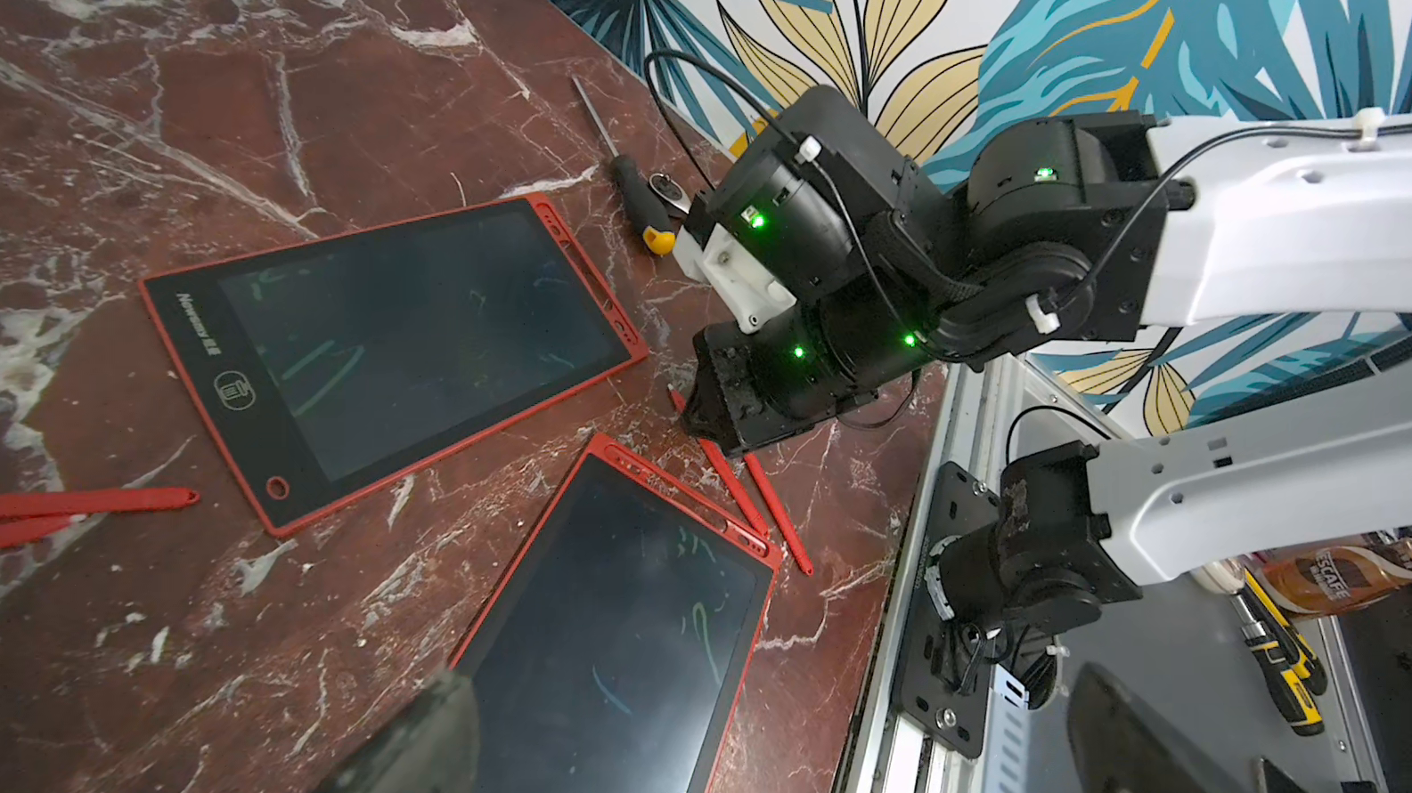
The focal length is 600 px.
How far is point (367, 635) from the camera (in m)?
0.28
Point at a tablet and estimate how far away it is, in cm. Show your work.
Pixel: (360, 348)
Endpoints: (350, 233), (456, 449)
Size in pixels = √((456 - 350)² + (449 - 233)²) = 241 px
Actual size ≈ 14.2 cm
Distance from the camera = focal length · actual size / size in pixels = 600 · 14.2 / 241 = 35.4 cm
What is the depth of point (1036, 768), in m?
0.42
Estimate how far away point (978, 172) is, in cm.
24.4
